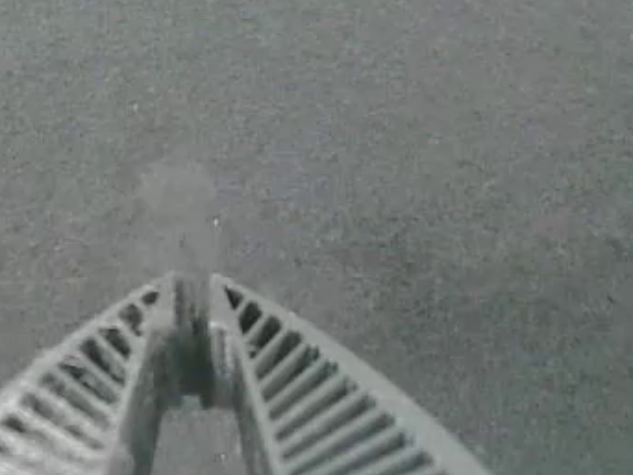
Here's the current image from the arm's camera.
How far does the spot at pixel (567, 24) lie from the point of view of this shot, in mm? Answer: 249 mm.
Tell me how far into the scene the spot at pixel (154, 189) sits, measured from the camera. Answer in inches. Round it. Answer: 9 in.
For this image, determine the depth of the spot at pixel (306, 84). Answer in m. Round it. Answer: 0.24 m.
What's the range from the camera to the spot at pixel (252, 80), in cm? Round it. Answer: 25 cm.
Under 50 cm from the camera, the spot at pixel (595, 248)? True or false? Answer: True.
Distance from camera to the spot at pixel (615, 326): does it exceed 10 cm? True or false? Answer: True.
